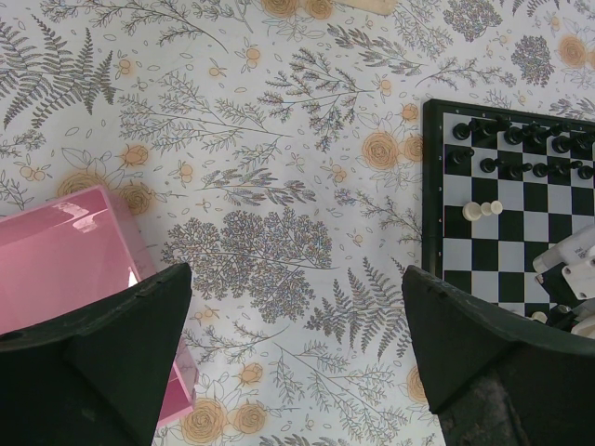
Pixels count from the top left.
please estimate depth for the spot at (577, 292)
around 194 millimeters
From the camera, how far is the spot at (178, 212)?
around 323 millimeters
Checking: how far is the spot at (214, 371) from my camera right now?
around 319 millimeters
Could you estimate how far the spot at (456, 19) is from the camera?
around 400 millimeters
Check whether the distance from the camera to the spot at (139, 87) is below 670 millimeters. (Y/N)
Y
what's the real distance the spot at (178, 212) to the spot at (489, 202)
around 309 millimeters
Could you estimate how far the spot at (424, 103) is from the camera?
around 380 millimeters
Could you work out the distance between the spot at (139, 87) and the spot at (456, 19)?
around 345 millimeters
